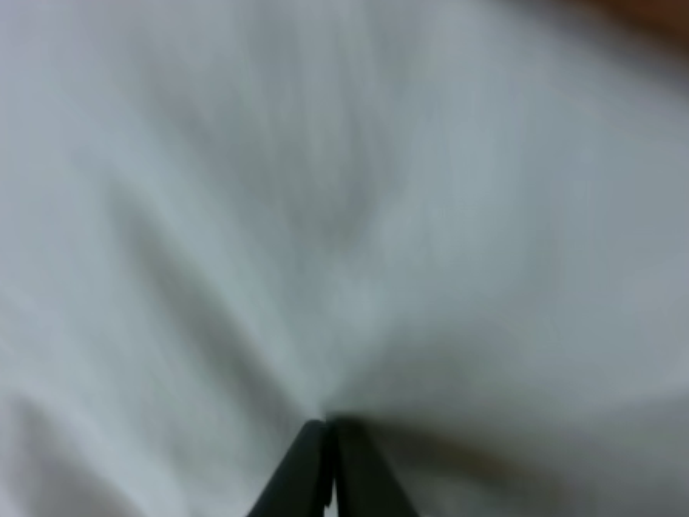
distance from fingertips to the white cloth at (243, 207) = 5.0 cm
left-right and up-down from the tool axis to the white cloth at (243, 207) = left: 1.9 cm, then up: 3.8 cm
